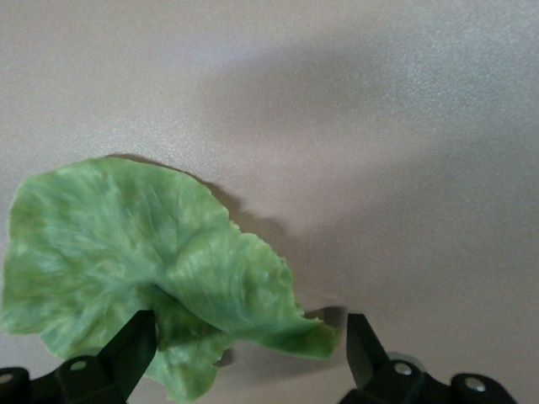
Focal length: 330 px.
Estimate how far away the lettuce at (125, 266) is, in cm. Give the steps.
Physical span ≈ 14.9 cm
Endpoints: (7, 223), (335, 344)
Span in pixels = √((335 − 7)² + (344 − 223)²) = 350 px
Distance from the camera = focal length × physical span / span in pixels = 330 × 14.9 / 350 = 14.0 cm
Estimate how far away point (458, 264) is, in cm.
14.6
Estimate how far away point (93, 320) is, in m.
0.151
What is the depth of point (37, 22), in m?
0.127
